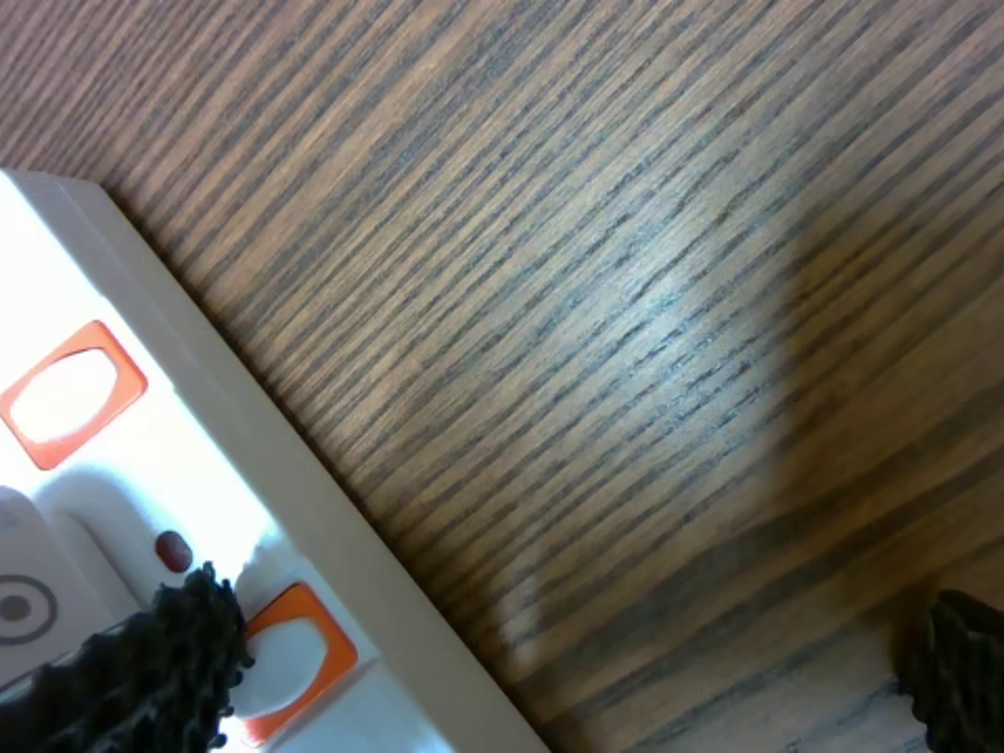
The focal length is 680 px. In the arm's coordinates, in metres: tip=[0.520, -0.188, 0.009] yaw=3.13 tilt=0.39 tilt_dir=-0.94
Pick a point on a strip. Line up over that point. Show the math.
Strip: at (57, 461)
Spot straight below the gripper: (618, 573)
Offset right in the picture ~ -0.086 m
Offset up in the picture ~ 0.018 m
Picture right, in the arm's axes = (cos(yaw), sin(yaw)) = (cos(3.13), sin(3.13)) = (-1.000, 0.012)
Picture up, in the arm's axes = (-sin(yaw), cos(yaw)) = (-0.012, -1.000)
Move = offset right * picture right + offset up * picture up = -0.086 * (-1.000, 0.012) + 0.018 * (-0.012, -1.000) = (0.086, -0.019) m
New position = tip + move = (0.520, -0.188) + (0.086, -0.019) = (0.606, -0.207) m
Length of the move = sqrt(0.086**2 + (-0.019)**2) = 0.088 m
Lined up already (within 0.02 m)? 0.088 >= 0.02, so no
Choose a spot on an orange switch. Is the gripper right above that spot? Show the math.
Orange switch: at (289, 641)
Spot straight below the gripper: (618, 573)
Offset right in the picture ~ -0.046 m
Offset up in the picture ~ -0.008 m
Picture right, in the arm's axes = (cos(yaw), sin(yaw)) = (cos(3.13), sin(3.13)) = (-1.000, 0.012)
Picture up, in the arm's axes = (-sin(yaw), cos(yaw)) = (-0.012, -1.000)
Move = offset right * picture right + offset up * picture up = -0.046 * (-1.000, 0.012) + (-0.008) * (-0.012, -1.000) = (0.046, 0.007) m
New position = tip + move = (0.520, -0.188) + (0.046, 0.007) = (0.566, -0.181) m
Length of the move = sqrt(0.046**2 + 0.007**2) = 0.047 m
Lined up (within 0.02 m)? 0.047 >= 0.02, so no
